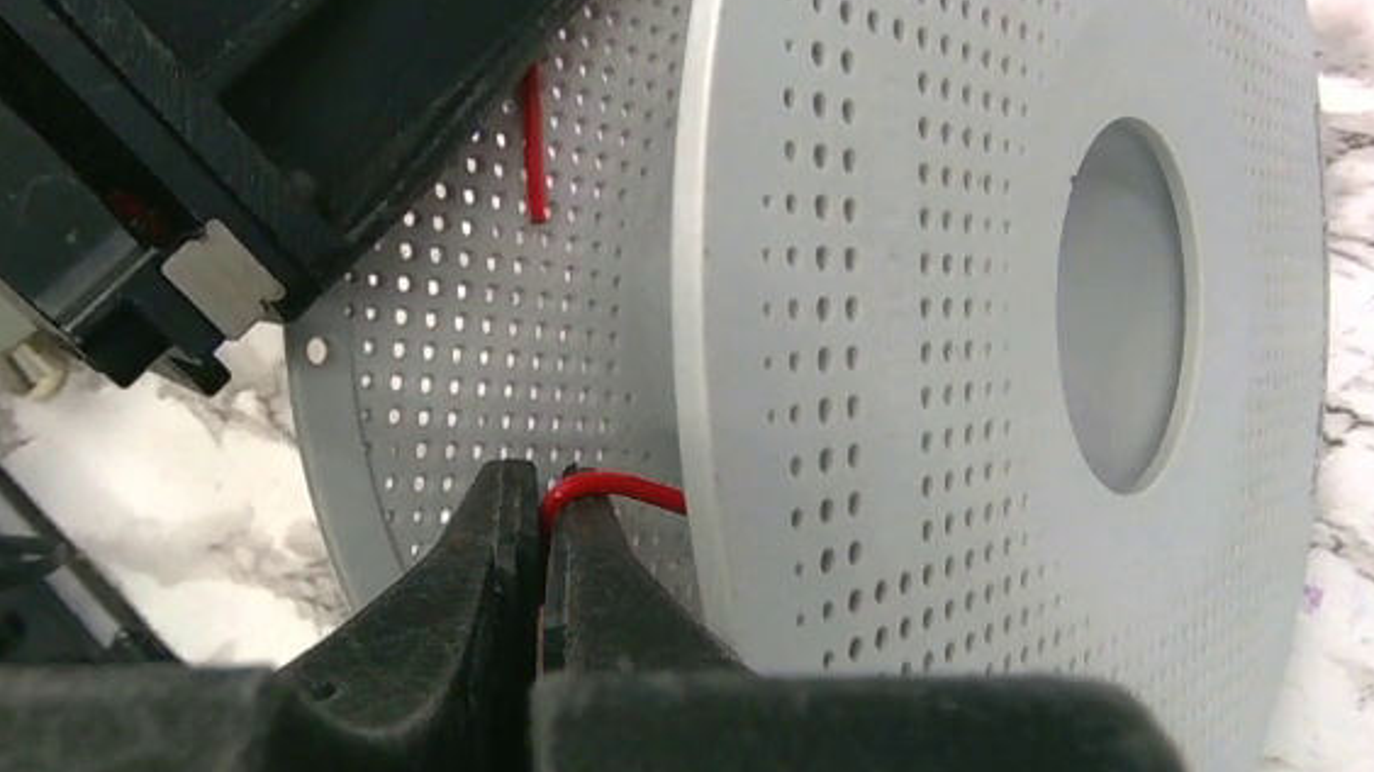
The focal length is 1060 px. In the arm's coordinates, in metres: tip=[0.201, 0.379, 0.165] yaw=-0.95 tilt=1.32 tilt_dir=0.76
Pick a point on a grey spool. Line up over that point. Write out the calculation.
Grey spool: at (478, 351)
Where the gripper would land: (551, 491)
Offset right in the image ≈ -0.011 m
Offset up in the image ≈ 0.023 m
Image right, in the arm's axes = (cos(yaw), sin(yaw)) = (cos(-0.95), sin(-0.95)) = (0.582, -0.813)
Image up, in the arm's axes = (-sin(yaw), cos(yaw)) = (0.813, 0.582)
Move = offset right * image right + offset up * image up = -0.011 * (0.582, -0.813) + 0.023 * (0.813, 0.582) = (0.012, 0.022) m
Target = tip + move = (0.201, 0.379) + (0.012, 0.022) = (0.213, 0.401) m
Length of the move = sqrt(0.012^2 + 0.022^2) = 0.025 m
Lined up to begin with (within 0.02 m)? 0.025 >= 0.02, so no
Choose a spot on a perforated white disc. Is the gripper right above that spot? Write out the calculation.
Perforated white disc: at (1002, 344)
Where the gripper would land: (551, 491)
Offset right in the image ≈ 0.062 m
Offset up in the image ≈ 0.014 m
Image right, in the arm's axes = (cos(yaw), sin(yaw)) = (cos(-0.95), sin(-0.95)) = (0.582, -0.813)
Image up, in the arm's axes = (-sin(yaw), cos(yaw)) = (0.813, 0.582)
Move = offset right * image right + offset up * image up = 0.062 * (0.582, -0.813) + 0.014 * (0.813, 0.582) = (0.047, -0.042) m
Target = tip + move = (0.201, 0.379) + (0.047, -0.042) = (0.248, 0.337) m
Length of the move = sqrt(0.047^2 + (-0.042)^2) = 0.063 m
Lined up (within 0.02 m)? 0.063 >= 0.02, so no
